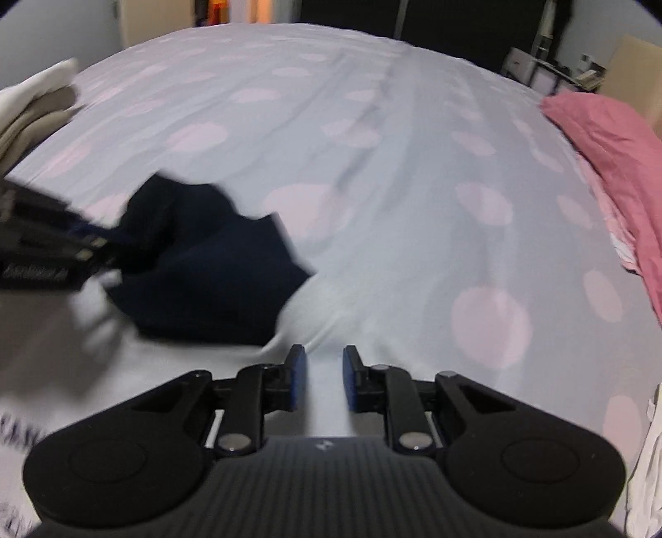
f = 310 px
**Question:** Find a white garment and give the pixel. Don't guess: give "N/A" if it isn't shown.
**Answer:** (331, 314)

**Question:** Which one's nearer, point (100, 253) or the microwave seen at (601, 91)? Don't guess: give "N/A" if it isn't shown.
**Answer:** N/A

